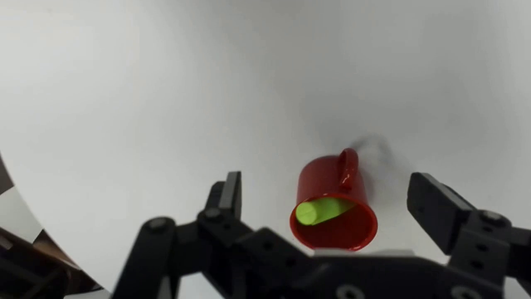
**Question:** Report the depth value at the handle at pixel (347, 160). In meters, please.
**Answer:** Depth: 0.350 m.

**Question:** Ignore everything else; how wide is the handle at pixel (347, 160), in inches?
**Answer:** 0.9 in wide.

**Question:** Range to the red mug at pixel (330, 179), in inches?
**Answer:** It's about 13.4 in away.

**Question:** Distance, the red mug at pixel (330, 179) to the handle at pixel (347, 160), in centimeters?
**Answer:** I get 3.1 cm.

